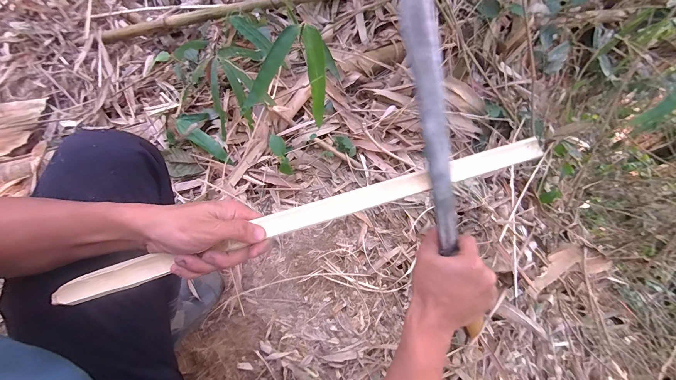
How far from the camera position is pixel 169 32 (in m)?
1.008

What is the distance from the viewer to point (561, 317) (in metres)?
1.470

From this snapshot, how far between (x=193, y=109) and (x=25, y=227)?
66.8 cm

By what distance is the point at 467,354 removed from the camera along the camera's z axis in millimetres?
705

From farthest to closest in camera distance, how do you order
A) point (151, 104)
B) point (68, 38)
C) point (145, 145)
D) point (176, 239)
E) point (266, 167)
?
point (68, 38)
point (151, 104)
point (266, 167)
point (145, 145)
point (176, 239)

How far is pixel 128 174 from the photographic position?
0.371 m

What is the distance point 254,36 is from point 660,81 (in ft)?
8.168

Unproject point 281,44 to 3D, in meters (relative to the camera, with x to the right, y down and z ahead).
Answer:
(-0.120, -0.309, 0.611)

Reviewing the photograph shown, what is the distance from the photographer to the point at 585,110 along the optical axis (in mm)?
2077

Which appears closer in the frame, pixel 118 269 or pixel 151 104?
pixel 118 269

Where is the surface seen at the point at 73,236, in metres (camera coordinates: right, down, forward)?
(-0.273, 0.048, 0.296)

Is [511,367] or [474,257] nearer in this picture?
[474,257]

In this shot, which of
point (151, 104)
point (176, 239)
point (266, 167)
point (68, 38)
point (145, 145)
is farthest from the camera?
point (68, 38)

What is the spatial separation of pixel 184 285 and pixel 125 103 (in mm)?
702

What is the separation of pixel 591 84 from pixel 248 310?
8.528 ft

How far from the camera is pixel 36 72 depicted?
0.971 meters

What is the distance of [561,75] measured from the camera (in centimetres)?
123.2

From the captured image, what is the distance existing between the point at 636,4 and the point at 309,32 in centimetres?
220.1

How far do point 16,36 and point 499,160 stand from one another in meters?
1.604

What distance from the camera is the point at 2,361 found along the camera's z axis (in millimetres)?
235

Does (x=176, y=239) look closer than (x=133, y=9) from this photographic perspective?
Yes

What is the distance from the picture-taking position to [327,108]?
91.9 centimetres

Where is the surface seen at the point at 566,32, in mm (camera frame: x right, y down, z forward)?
(1068, -739, 1345)
